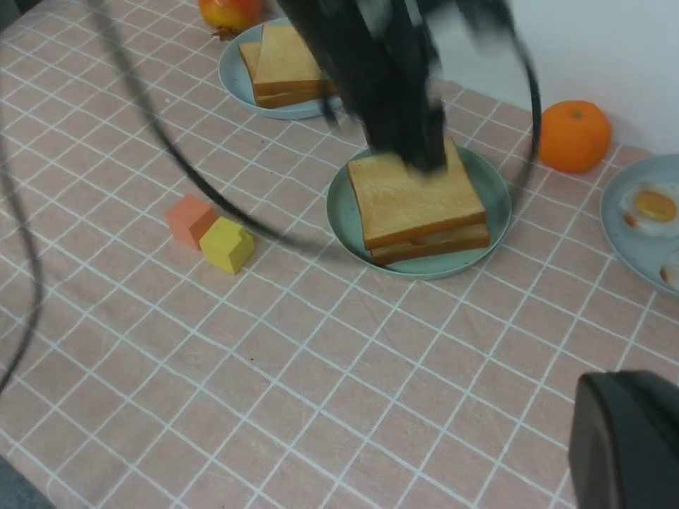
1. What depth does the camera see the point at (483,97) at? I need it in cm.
76.9 centimeters
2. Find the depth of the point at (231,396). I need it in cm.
55.4 centimeters
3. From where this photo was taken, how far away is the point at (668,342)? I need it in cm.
55.1 centimeters
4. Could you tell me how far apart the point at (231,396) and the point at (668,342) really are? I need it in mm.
383 millimeters
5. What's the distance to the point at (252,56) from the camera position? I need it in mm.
786 millimeters
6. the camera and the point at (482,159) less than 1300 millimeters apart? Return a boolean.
True
